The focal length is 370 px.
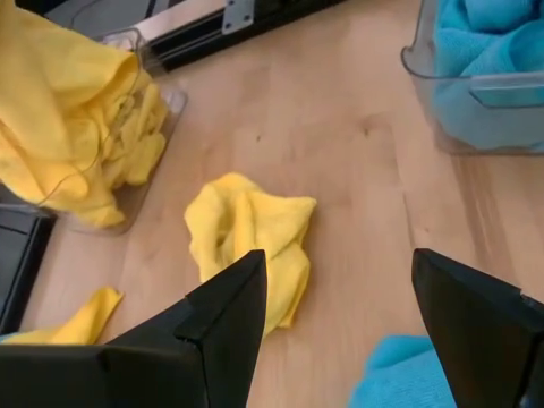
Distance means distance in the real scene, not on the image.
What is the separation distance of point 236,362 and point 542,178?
0.295 m

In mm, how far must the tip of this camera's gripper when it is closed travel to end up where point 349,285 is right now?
209

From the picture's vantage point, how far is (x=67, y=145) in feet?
1.354

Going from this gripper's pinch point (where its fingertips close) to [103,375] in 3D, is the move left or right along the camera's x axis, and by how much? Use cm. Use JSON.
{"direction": "left", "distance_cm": 3.7}

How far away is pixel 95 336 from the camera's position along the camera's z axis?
414mm

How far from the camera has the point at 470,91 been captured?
0.228 meters

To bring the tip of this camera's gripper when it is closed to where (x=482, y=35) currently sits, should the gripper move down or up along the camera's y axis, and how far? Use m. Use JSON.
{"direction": "up", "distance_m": 0.135}

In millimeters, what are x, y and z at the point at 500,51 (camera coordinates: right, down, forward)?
(142, -95, 215)

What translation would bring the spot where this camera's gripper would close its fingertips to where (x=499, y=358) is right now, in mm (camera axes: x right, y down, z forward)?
(21, 8, -46)

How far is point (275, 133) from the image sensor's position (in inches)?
16.92

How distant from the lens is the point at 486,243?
0.268 metres

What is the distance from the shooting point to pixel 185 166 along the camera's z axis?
1.575 feet

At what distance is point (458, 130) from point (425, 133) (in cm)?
6.5

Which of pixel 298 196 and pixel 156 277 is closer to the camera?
pixel 298 196

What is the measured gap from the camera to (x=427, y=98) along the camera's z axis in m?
0.259

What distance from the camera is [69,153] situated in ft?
1.355

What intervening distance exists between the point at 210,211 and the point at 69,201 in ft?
0.553

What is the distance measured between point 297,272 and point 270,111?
8.72 inches

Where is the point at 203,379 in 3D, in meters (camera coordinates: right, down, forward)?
(-0.011, 0.029, 0.062)

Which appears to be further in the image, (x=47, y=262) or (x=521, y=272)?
(x=47, y=262)

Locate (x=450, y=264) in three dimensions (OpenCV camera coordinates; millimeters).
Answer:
(45, 15, 88)

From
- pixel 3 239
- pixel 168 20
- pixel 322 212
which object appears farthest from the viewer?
pixel 3 239

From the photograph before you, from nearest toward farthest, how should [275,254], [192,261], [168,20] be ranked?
1. [275,254]
2. [192,261]
3. [168,20]

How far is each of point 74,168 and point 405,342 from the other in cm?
37.2

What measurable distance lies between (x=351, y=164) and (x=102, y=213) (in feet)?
0.973

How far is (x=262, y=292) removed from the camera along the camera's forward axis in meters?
0.100
